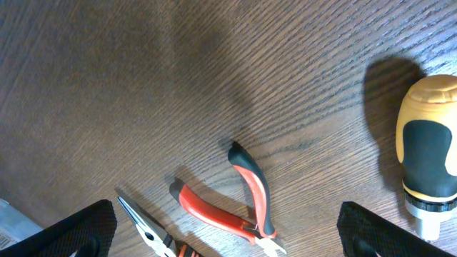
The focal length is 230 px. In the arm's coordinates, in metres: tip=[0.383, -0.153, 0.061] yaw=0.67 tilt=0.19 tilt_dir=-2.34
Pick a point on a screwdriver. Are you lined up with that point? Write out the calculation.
Screwdriver: pixel (425, 145)
Spot straight below the gripper: (246, 135)
Offset right in the image ≈ 0.088 m
Offset up in the image ≈ 0.017 m, ignoring height (the point only appears below the landing spot because of the viewpoint)
Image right, in the arm's axes = (cos(yaw), sin(yaw)) = (cos(0.67), sin(0.67)) = (0.784, 0.621)
Image up, in the arm's axes = (-sin(yaw), cos(yaw)) = (-0.621, 0.784)
Move = offset right × image right + offset up × image up = 0.088 × (0.784, 0.621) + 0.017 × (-0.621, 0.784) = (0.058, 0.068) m
Target = tip + move = (0.383, -0.153) + (0.058, 0.068) = (0.441, -0.085) m
Length of the move = √(0.058² + 0.068²) = 0.089 m
Lined up (within 0.02 m)? 0.089 ≥ 0.02, so no
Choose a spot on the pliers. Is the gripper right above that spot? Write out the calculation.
Pliers: pixel (218, 218)
Spot straight below the gripper: (246, 135)
Offset right in the image ≈ -0.019 m
Offset up in the image ≈ -0.074 m
Image right, in the arm's axes = (cos(yaw), sin(yaw)) = (cos(0.67), sin(0.67)) = (0.784, 0.621)
Image up, in the arm's axes = (-sin(yaw), cos(yaw)) = (-0.621, 0.784)
Move = offset right × image right + offset up × image up = -0.019 × (0.784, 0.621) + (-0.074) × (-0.621, 0.784) = (0.031, -0.070) m
Target = tip + move = (0.383, -0.153) + (0.031, -0.070) = (0.414, -0.223) m
Length of the move = √(0.031² + (-0.070)²) = 0.077 m
Lined up (within 0.02 m)? 0.077 ≥ 0.02, so no
